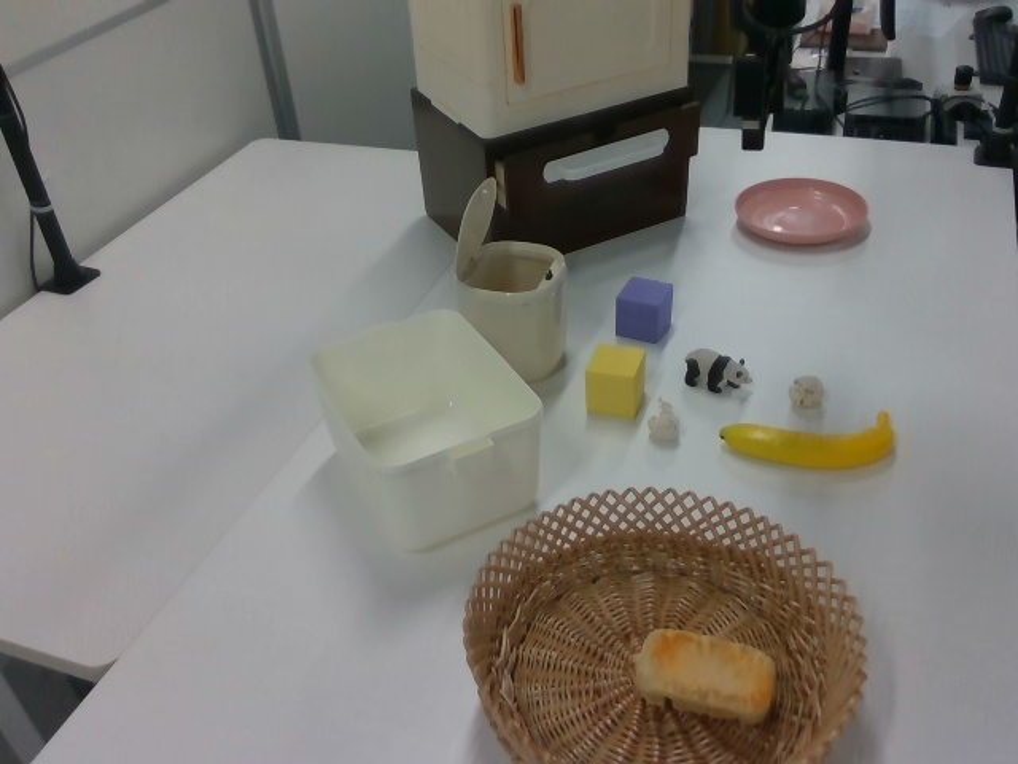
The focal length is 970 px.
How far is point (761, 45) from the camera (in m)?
0.931
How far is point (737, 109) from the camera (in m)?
0.942
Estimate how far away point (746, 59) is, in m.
0.916
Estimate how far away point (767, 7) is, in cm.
90.8
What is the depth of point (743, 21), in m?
0.927
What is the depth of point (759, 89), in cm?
92.4
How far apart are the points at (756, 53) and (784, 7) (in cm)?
4.7
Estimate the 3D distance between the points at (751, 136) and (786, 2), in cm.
12.7
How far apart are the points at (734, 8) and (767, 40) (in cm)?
4.4
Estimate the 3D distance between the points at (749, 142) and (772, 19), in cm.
11.8
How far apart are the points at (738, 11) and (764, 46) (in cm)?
4.1
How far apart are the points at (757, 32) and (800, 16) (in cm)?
4.3
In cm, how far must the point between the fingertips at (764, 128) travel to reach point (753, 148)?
5.0
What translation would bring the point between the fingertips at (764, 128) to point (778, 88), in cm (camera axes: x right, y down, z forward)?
1.8, -4.5, 1.2
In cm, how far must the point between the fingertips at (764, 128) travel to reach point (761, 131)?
5.4
